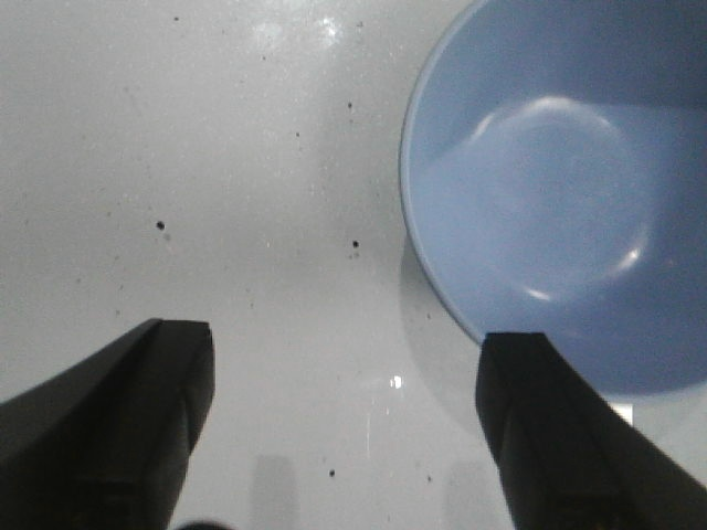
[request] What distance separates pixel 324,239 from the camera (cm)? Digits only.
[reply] 22.0
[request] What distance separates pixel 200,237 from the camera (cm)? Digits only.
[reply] 21.9
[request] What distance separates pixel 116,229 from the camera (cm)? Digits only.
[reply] 21.9
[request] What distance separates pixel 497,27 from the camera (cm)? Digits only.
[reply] 18.5
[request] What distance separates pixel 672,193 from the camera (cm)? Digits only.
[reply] 21.2
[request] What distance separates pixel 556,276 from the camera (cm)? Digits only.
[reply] 22.2
